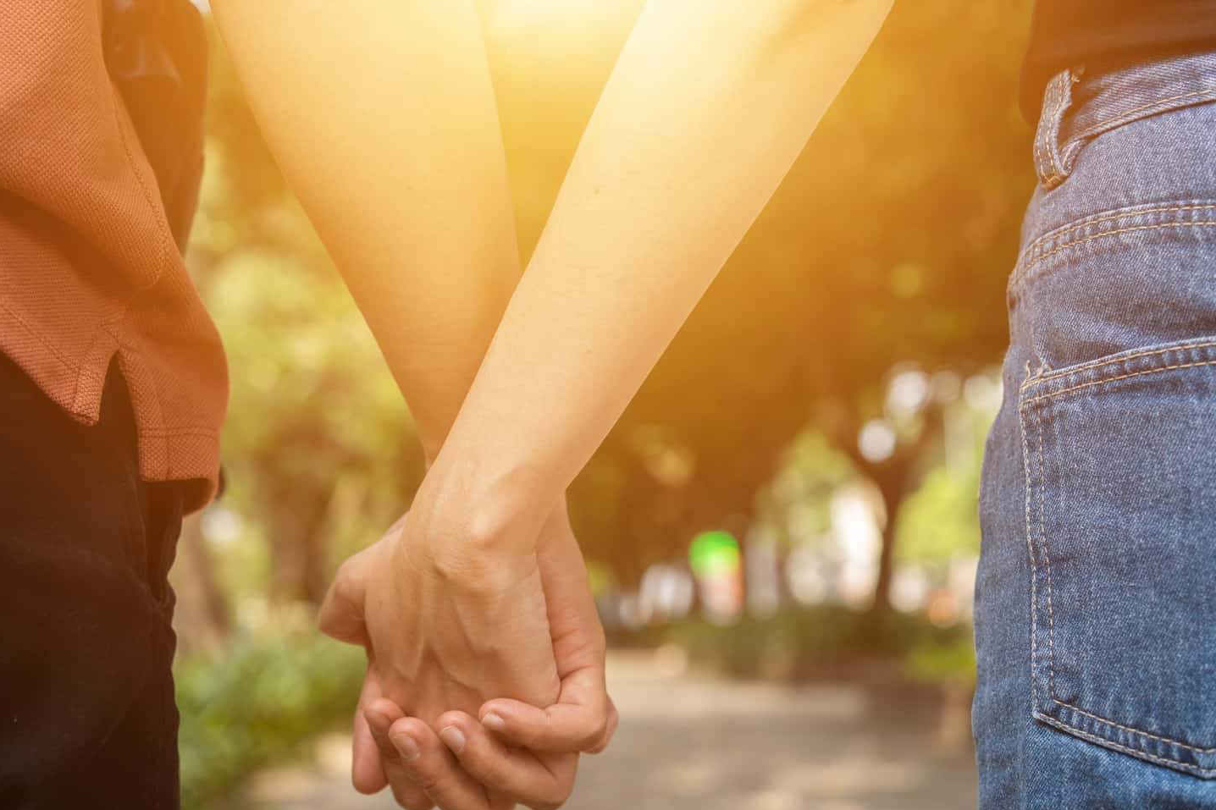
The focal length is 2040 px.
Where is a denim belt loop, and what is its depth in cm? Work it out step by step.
Location: (1051, 129)
Edge pixels: (1046, 187), (1064, 69)
Size in the image = √((1064 − 1046)² + (187 − 69)²) = 119 px
Physical size ≈ 5.2 cm
Distance from the camera = focal length × physical size / size in the image = 2040 × 5.2 / 119 = 89.1 cm
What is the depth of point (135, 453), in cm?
88.9
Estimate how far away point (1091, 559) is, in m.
0.83
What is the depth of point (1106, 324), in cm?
84.1
